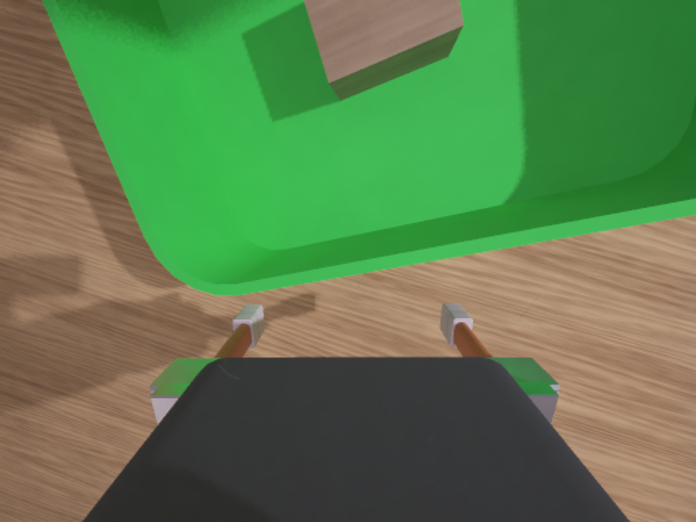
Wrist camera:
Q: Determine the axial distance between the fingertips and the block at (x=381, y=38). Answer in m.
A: 0.038 m
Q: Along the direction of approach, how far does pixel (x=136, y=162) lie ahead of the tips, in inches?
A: 1.0 in
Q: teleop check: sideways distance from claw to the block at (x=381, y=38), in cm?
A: Right 1.4 cm
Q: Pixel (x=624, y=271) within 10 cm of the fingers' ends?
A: No
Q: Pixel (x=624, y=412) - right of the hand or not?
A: Yes
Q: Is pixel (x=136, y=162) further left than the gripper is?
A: Yes
